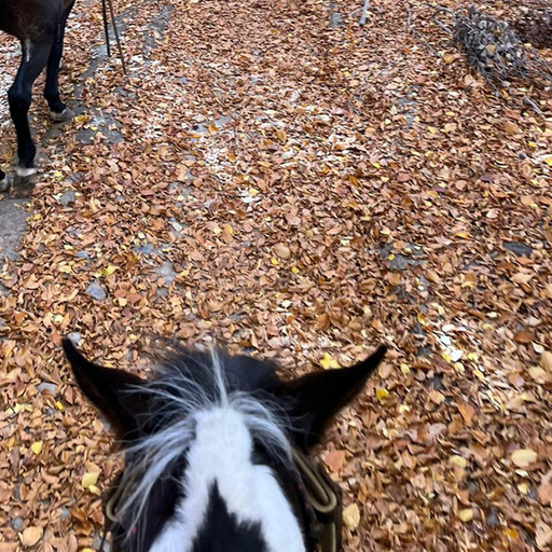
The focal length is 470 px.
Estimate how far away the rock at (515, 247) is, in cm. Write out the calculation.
Edges: (502, 246), (532, 250)
Actual span ≈ 24.9 cm
Span in the image = √((532 - 502)² + (250 - 246)²) = 30 px
Depth = focal length × actual span / span in the image = 470 × 24.9 / 30 = 390.1 cm
